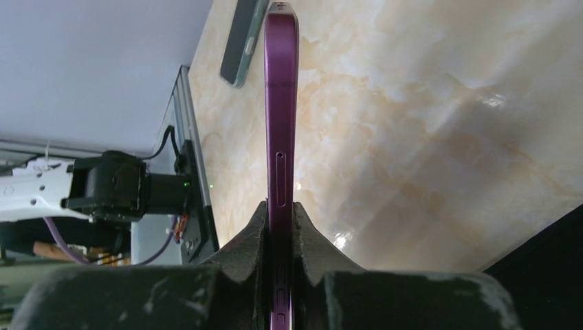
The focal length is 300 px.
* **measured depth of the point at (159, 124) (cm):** 72.2
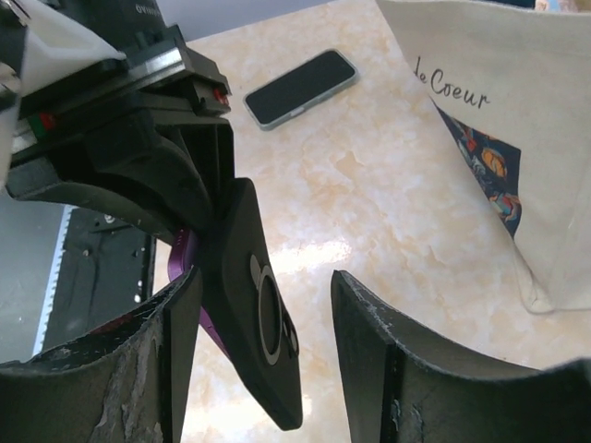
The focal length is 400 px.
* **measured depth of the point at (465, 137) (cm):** 32.7
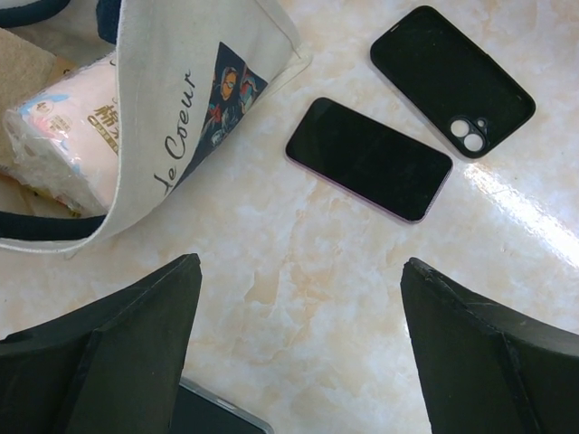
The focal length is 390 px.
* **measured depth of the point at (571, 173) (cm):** 33.1
